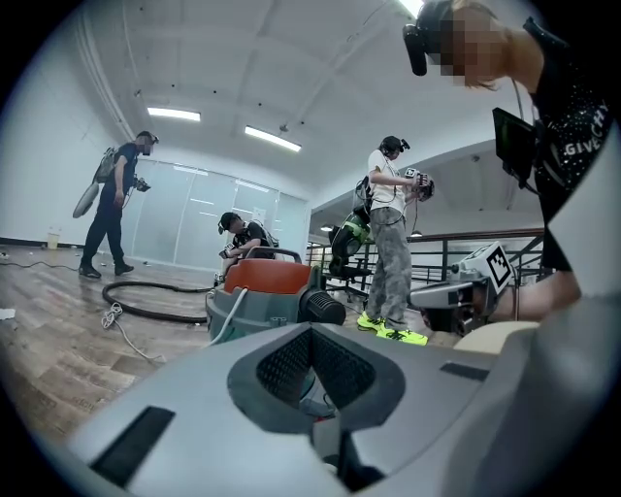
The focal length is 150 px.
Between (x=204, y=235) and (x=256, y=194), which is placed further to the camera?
(x=256, y=194)

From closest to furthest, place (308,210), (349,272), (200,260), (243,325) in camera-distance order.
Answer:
(243,325), (349,272), (200,260), (308,210)

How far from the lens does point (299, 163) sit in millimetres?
4192

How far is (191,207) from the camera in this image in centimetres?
285.5

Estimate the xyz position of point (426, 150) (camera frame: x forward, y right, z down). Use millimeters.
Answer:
(1663, 1799, -1516)

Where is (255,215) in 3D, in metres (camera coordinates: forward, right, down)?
(3.649, -1.425, -0.880)

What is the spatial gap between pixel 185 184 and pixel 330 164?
395.8 centimetres

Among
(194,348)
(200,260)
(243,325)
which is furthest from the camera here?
(200,260)

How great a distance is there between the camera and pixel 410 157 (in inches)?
74.75

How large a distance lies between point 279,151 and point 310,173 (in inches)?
45.74

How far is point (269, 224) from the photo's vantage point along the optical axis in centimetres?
382.8

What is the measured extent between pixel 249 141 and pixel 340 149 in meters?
2.551

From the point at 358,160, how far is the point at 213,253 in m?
4.034

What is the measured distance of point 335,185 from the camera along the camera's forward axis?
142.94 inches

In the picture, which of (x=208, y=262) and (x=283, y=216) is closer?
(x=208, y=262)

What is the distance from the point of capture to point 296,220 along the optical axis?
4.254 m

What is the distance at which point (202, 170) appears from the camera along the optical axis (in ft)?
9.667

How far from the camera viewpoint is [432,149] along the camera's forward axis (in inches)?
62.12

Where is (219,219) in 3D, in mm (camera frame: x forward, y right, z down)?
(3202, -2197, -700)

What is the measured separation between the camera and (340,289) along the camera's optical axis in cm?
241.0

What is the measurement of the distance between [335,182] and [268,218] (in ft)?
6.649

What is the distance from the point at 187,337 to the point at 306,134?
174.58 inches

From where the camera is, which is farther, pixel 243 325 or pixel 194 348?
pixel 194 348
